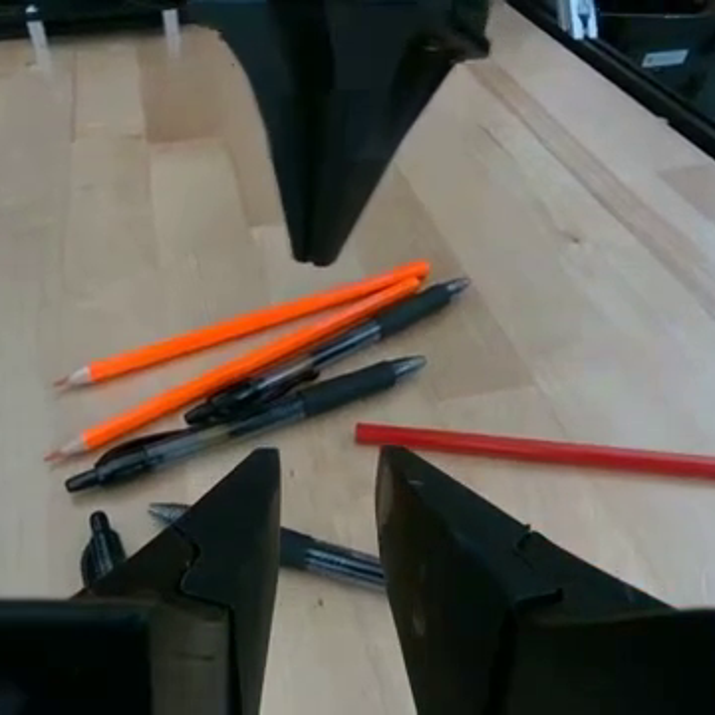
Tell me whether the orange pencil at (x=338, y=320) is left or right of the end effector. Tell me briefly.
Right!

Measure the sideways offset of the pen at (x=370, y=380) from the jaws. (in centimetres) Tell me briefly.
Probably 2.7 cm right.

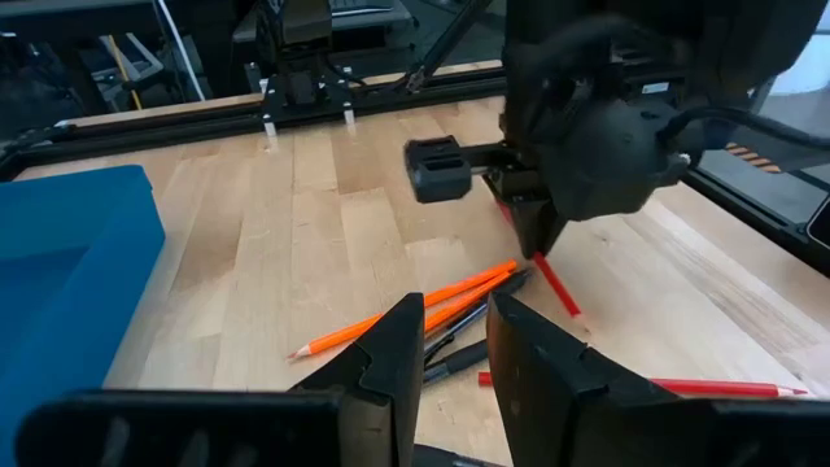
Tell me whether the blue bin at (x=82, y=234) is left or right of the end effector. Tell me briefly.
Left!

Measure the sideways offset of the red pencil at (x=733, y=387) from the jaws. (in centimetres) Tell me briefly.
Probably 16.3 cm right.

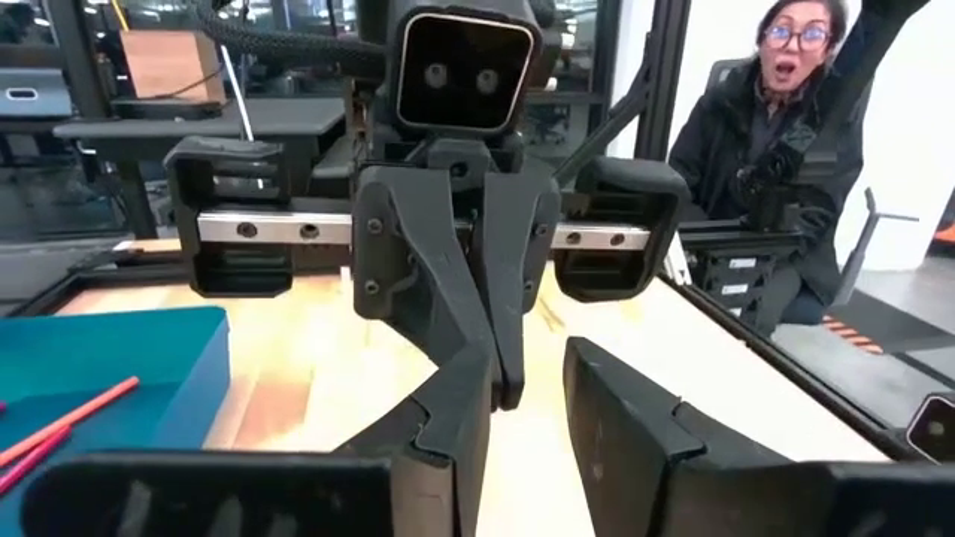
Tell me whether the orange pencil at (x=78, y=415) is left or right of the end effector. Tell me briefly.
Left!

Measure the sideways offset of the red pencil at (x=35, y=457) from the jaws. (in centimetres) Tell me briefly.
Probably 31.2 cm left.

